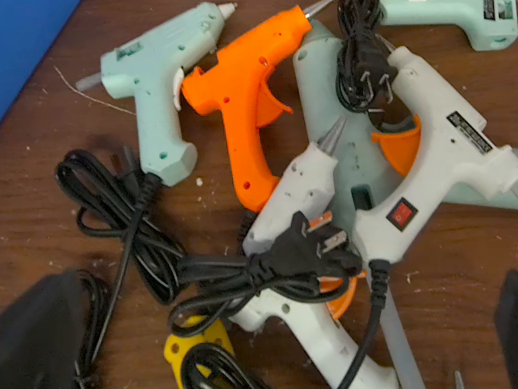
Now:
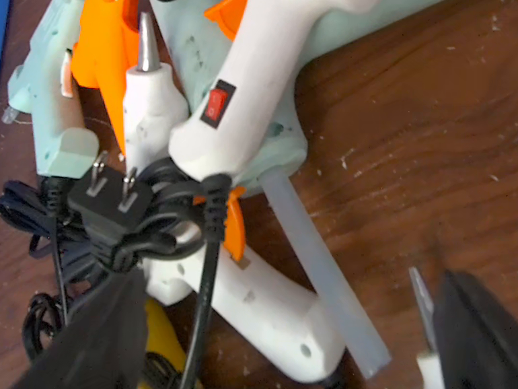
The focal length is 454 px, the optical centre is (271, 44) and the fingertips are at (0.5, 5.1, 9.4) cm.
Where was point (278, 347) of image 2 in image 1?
out of view
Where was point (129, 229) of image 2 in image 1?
[305, 269]
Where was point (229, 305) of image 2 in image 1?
[326, 352]
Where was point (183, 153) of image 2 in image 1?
[371, 236]
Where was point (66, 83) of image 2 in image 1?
[177, 96]
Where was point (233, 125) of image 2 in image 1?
[410, 234]
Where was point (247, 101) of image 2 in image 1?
[421, 223]
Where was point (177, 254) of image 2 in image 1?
[308, 298]
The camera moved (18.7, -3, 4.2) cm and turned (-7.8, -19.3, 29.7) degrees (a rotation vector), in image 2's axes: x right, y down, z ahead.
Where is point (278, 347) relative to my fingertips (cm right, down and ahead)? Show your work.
Match in image 1: out of view, so can't triangulate
Depth ≈ 17.0 cm
Right of the camera ≈ 0.2 cm
Down from the camera ≈ 10.6 cm
Offset = (right, down, depth) - fingertips = (0.2, 10.6, 17.0) - (0.5, 5.1, 9.4) = (-0.3, 5.5, 7.6) cm
If I closed now, would that point be between the fingertips? no
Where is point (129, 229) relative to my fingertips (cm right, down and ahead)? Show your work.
Match in image 1: (305, 269)
Lens distortion: small
Without the rotation = (305, 269) rotated by (7.8, 19.3, -29.7) degrees = (560, 132)
Parallax in x = 560 - 129 = 431 px
Pixels from centre = 560 - 271 = 289 px
Depth = (focal length × move right - pixels from centre × move ahead) / parallax = (454 × 18.7 - 289 × 4.2) / 431 = (8489.8 - 1213.8) / 431 = 7276 / 431 = 16.9 cm
Right of the camera ≈ -5.3 cm
Down from the camera ≈ 6.5 cm
Offset = (right, down, depth) - fingertips = (-5.3, 6.5, 16.9) - (0.5, 5.1, 9.4) = (-5.8, 1.4, 7.5) cm
If I closed now, would that point be between the fingertips? no
